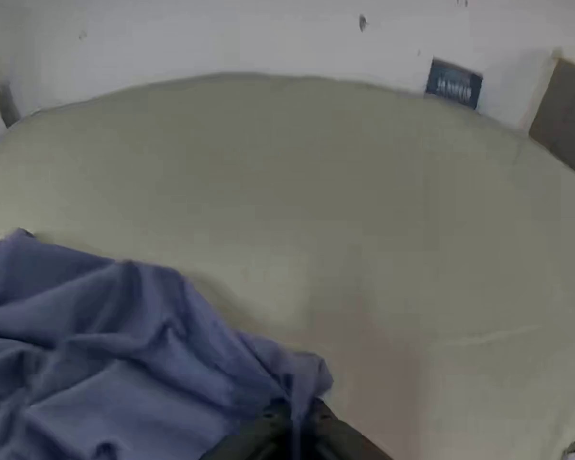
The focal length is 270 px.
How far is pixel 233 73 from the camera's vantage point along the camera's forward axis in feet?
2.493

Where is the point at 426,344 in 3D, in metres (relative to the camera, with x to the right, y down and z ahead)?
(0.097, 0.076, 0.160)

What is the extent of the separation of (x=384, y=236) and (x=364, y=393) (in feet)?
0.451

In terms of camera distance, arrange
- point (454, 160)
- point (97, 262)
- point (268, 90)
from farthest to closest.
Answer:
point (268, 90)
point (454, 160)
point (97, 262)

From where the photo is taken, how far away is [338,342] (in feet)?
0.536

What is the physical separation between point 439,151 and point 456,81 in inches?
21.23

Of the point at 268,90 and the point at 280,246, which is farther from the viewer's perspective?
the point at 268,90

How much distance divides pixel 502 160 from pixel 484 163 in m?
0.075

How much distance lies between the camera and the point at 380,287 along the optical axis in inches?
7.62

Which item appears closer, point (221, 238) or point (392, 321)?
point (392, 321)

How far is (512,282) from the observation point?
0.643ft

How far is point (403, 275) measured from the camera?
0.202 metres

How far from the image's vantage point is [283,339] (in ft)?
0.538

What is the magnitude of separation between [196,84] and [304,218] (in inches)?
24.58

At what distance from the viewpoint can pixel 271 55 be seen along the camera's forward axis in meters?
0.736

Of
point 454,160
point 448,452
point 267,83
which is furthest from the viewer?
point 267,83

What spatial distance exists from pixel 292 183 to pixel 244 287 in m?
0.133

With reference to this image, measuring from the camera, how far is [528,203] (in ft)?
0.958

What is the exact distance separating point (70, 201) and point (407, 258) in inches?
15.23

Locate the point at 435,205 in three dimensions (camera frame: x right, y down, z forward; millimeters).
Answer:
(159, -32, 269)

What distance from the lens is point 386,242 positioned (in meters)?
0.227

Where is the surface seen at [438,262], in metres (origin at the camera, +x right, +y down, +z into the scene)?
(0.132, 0.024, 0.212)

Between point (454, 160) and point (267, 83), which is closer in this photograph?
point (454, 160)
